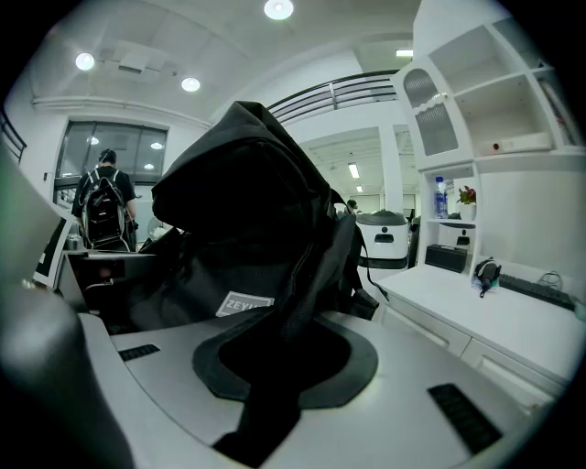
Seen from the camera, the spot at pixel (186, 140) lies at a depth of 3.1 m.
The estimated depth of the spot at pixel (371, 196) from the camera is 4.2 m.
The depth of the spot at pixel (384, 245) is 1.1 m.
